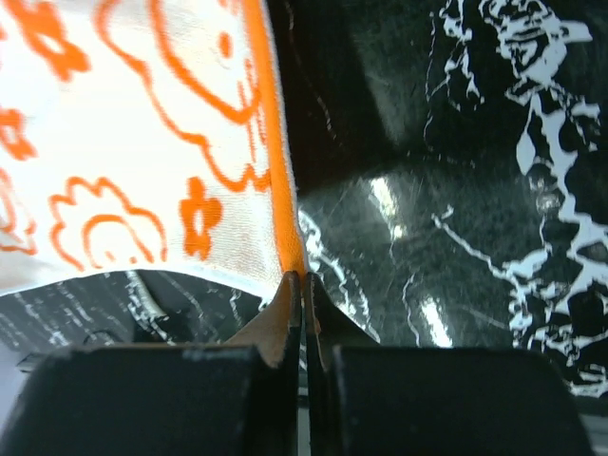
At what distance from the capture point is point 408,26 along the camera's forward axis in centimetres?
13.7

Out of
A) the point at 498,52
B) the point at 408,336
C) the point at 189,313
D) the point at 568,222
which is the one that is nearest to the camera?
the point at 498,52

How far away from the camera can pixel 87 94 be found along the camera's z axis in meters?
0.22

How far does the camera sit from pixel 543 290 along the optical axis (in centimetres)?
17.1

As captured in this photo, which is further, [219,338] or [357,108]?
[219,338]

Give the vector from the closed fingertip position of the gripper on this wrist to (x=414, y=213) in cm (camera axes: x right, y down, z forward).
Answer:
(5.3, -2.8, 2.9)

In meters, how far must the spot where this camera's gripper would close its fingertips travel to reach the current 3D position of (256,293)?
0.11

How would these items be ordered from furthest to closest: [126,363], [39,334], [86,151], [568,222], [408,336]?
1. [39,334]
2. [86,151]
3. [408,336]
4. [568,222]
5. [126,363]

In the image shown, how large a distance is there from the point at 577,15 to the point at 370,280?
0.14 m

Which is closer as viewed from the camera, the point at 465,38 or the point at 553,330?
the point at 465,38

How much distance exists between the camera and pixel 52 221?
308 millimetres

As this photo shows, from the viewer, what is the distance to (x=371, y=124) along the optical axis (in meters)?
0.16

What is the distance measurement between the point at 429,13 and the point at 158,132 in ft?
0.50

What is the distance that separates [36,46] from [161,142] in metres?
0.09

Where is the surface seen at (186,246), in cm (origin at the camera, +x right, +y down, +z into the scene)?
(-8.2, 1.0, 25.3)

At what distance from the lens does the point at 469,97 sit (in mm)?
141

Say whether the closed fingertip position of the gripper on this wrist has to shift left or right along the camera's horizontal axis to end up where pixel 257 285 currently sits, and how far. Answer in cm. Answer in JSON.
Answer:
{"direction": "left", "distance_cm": 3.1}

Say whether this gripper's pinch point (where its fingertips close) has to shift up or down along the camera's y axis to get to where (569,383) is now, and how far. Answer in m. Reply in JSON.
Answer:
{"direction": "down", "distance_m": 0.060}

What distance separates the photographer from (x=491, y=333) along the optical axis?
0.648 feet

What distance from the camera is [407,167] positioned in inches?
6.58

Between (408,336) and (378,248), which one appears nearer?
(378,248)

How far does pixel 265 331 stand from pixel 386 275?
0.431ft

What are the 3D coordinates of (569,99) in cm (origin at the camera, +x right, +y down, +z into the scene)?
(9.2, -4.6, 12.9)

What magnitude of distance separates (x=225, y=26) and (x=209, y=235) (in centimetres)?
12.2

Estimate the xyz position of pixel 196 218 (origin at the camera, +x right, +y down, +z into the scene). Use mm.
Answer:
(-70, -9, 235)

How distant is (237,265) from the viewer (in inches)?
9.48

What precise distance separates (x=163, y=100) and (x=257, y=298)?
14.3cm
